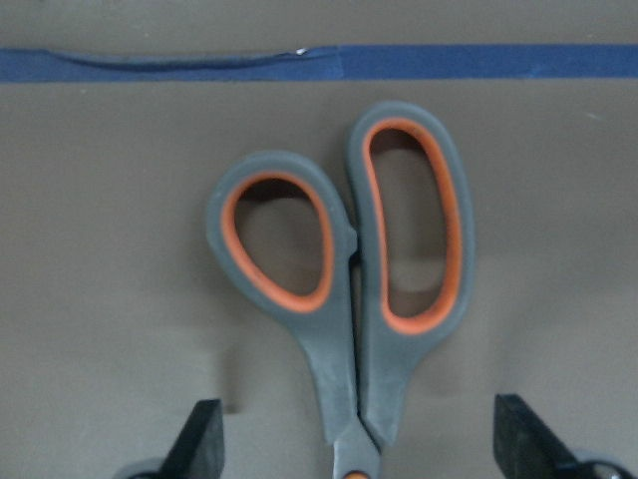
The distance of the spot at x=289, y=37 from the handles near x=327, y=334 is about 3.5 inches.
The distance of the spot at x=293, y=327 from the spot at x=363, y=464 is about 2.2 inches.
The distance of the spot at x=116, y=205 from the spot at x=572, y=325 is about 6.0 inches.
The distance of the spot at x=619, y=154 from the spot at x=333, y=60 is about 3.7 inches.
